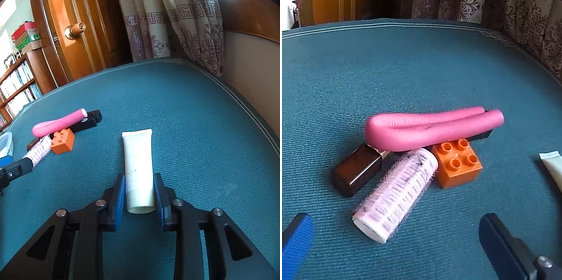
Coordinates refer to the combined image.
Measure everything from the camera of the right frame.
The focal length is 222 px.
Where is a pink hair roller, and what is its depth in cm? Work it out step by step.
Pixel: (395, 193)
Edges: (380, 180), (413, 205)
Apparent size = √((413 - 380)² + (205 - 180)²) = 41 px
Real size ≈ 2.7 cm
Distance from the camera = focal length × real size / apparent size = 222 × 2.7 / 41 = 14.6 cm
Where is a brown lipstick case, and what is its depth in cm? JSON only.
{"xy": [358, 173], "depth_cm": 14.9}
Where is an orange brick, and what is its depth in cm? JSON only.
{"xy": [457, 166], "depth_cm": 16.0}
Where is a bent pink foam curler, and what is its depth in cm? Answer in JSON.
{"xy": [432, 128], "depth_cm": 15.7}
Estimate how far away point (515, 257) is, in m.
0.070
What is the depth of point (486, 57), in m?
0.329
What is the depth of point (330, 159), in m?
0.177
